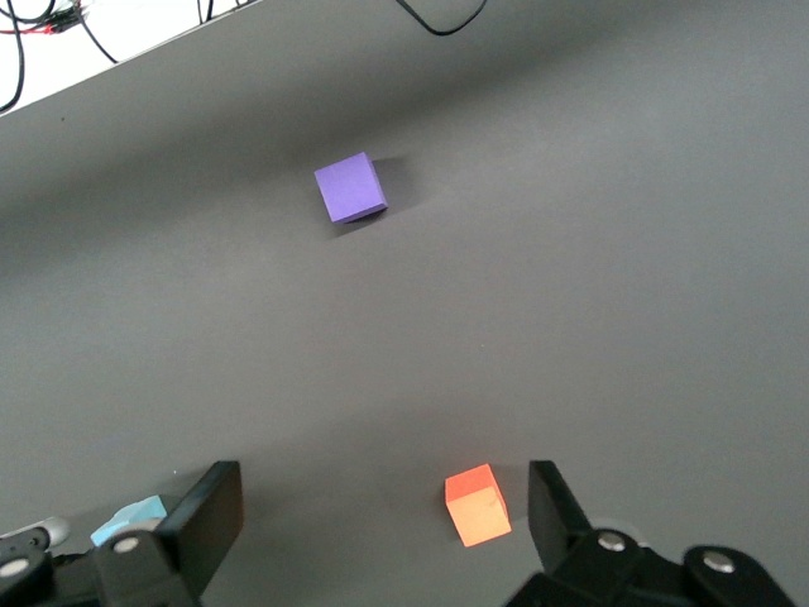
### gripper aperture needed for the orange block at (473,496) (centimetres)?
I'd say 7 centimetres.

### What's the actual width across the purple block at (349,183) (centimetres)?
Best guess: 6 centimetres.

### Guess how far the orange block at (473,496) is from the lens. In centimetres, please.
Approximately 58 centimetres.

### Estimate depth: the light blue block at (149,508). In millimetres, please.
The camera is 660 millimetres from the light blue block at (149,508).

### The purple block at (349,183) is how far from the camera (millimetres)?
Depth: 548 millimetres.

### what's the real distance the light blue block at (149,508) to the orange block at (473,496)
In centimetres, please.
It comes to 44 centimetres.

